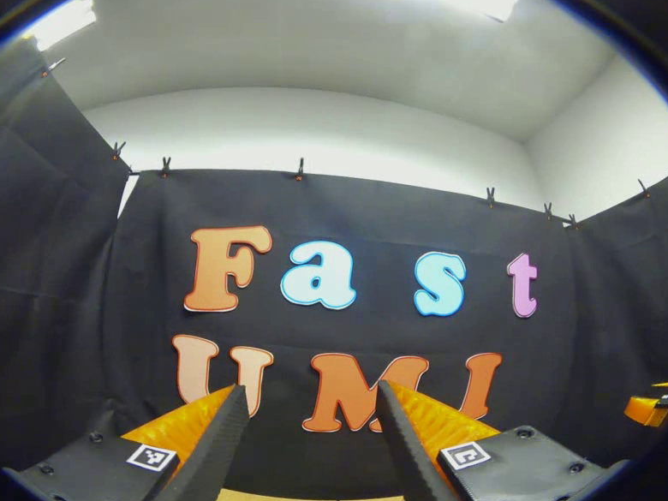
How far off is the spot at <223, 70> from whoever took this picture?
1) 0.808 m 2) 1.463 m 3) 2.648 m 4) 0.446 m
1
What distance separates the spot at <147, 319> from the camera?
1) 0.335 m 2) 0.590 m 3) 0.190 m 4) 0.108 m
2
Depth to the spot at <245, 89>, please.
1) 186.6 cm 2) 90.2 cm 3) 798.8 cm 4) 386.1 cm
2
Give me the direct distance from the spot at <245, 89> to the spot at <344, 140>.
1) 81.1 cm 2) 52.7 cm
2
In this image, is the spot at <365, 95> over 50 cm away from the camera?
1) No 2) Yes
2
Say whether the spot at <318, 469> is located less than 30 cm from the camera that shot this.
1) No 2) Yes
1
